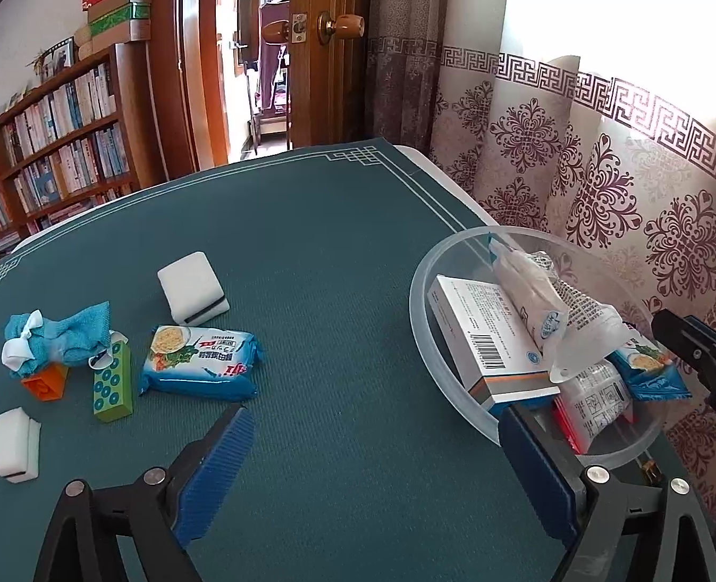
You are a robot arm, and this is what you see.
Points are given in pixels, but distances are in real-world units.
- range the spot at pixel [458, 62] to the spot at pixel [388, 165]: 36.9 cm
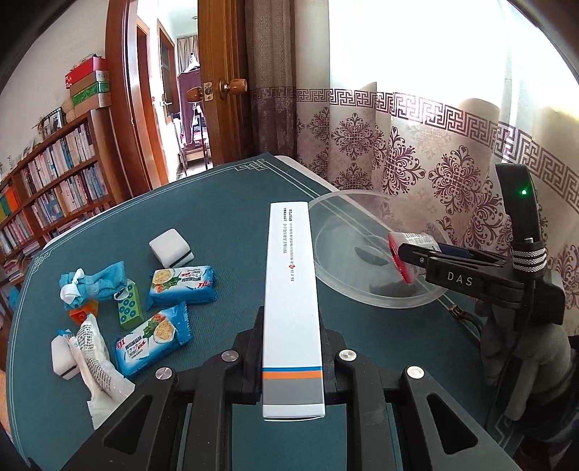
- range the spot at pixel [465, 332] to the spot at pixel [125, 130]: 158.1 cm
